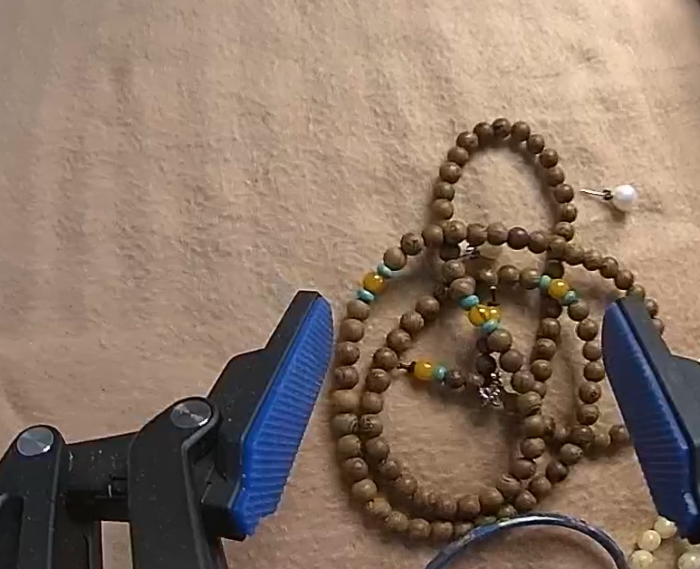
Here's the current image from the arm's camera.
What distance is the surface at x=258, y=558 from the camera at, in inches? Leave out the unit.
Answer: 5.7
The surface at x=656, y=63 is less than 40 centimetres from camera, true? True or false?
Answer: true
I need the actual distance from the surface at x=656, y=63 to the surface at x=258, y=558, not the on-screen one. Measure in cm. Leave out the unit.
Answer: 22.8
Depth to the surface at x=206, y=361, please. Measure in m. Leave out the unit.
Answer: 0.157
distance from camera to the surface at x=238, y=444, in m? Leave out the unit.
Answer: 0.078
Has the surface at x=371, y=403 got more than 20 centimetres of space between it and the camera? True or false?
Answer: false
